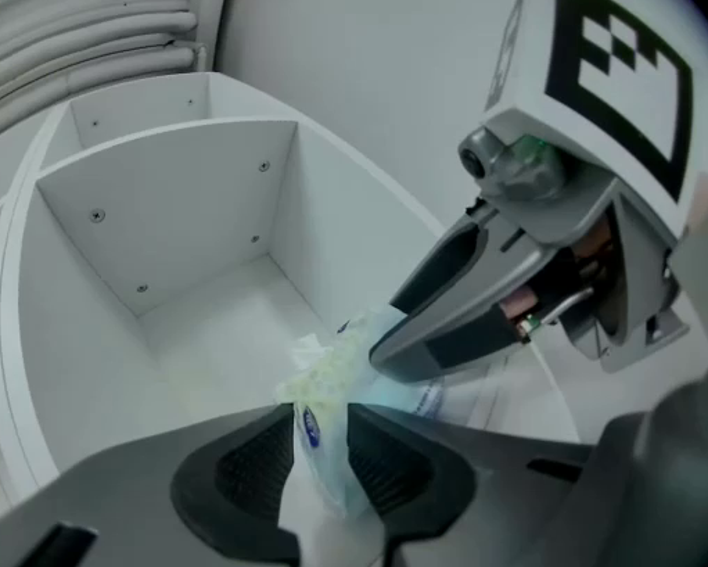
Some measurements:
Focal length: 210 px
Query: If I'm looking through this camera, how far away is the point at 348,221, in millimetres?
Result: 235
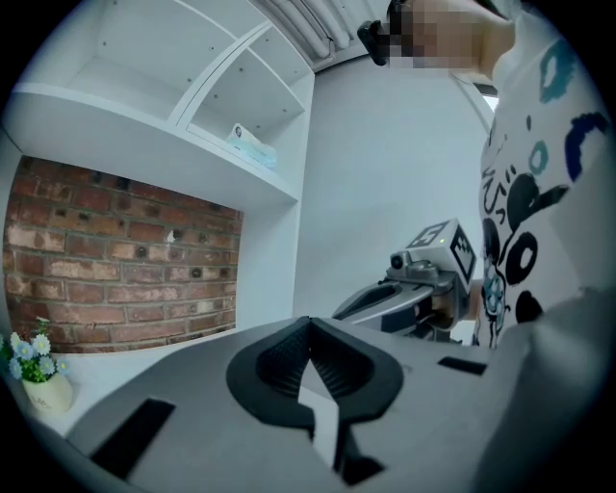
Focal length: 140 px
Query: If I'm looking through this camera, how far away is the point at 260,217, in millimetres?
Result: 432
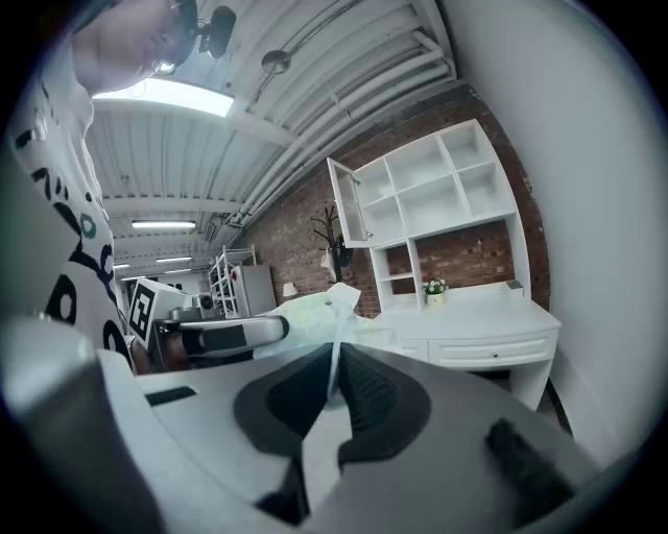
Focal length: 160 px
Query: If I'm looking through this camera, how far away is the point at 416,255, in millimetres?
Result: 1142
